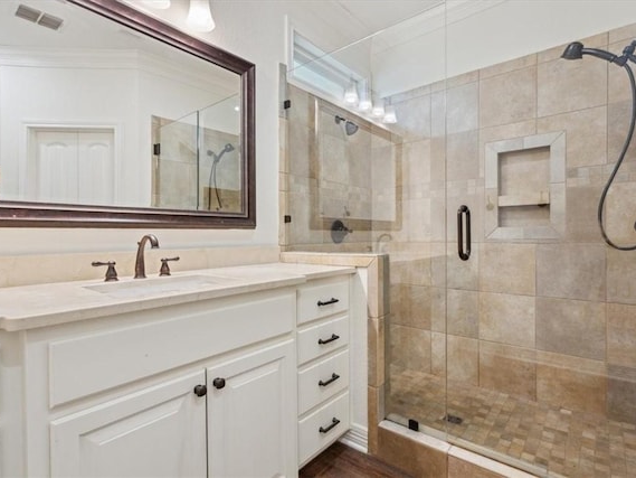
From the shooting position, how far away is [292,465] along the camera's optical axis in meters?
1.36

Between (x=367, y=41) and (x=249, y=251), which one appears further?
(x=367, y=41)

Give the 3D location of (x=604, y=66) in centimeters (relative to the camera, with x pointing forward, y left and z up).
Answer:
(195, -157, 95)

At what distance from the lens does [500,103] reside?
2.30 metres

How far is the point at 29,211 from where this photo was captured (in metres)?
1.24

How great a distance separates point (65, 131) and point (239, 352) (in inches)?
42.0

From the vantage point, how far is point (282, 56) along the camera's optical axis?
88.4 inches

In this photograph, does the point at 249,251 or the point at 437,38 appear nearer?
the point at 249,251

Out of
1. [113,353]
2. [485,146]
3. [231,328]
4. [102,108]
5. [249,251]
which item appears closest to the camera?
[113,353]

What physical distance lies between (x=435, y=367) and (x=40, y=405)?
6.13 ft

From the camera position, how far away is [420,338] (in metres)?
2.03

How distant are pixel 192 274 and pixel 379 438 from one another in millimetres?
1149

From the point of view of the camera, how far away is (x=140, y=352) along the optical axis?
36.7 inches

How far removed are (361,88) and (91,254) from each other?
2.12m

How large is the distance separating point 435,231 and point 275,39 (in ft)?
5.24

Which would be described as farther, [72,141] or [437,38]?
[437,38]

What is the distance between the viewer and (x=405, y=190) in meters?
2.57

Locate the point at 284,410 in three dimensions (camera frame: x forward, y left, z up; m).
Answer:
(1.34, 0.13, -0.65)

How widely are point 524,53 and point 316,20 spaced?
1.40 m

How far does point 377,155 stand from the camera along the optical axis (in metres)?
2.66

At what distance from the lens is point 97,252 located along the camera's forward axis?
140cm

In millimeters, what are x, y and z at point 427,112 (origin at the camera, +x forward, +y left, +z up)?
(2456, -760, 877)

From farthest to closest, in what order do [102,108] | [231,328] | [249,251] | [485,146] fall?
[485,146] → [249,251] → [102,108] → [231,328]
